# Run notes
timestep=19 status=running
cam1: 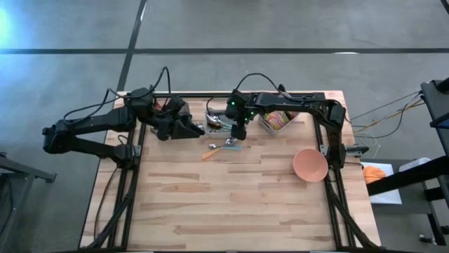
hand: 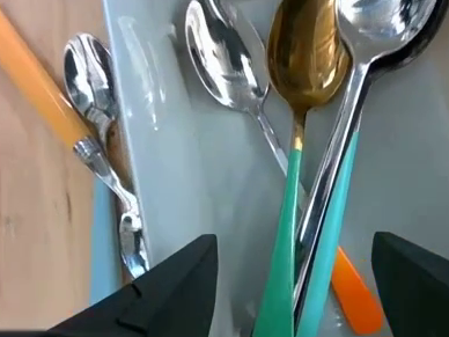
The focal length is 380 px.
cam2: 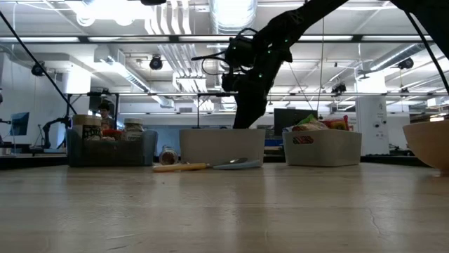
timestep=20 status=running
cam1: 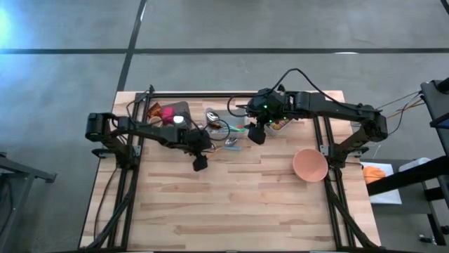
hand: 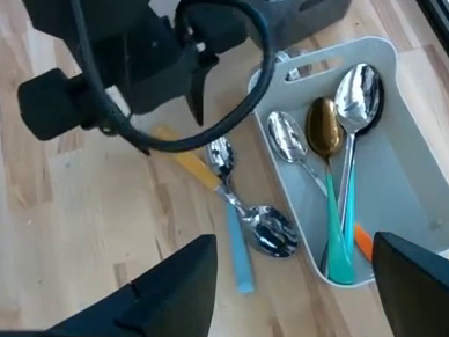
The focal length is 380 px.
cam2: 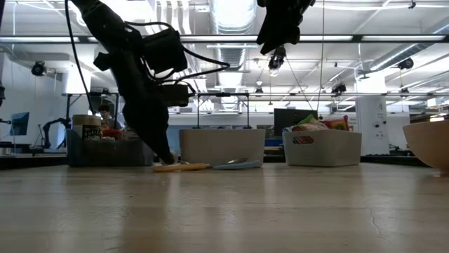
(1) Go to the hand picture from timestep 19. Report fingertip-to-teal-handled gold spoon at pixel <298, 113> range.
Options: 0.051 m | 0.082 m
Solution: 0.082 m
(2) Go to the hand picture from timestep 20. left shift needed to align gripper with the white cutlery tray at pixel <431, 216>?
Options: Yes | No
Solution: No
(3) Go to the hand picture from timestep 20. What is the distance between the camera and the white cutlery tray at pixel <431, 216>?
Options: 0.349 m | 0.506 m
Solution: 0.349 m
